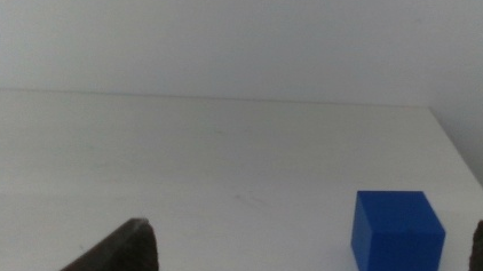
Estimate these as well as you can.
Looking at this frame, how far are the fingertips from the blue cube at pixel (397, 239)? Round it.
About 0.23 m straight-line.

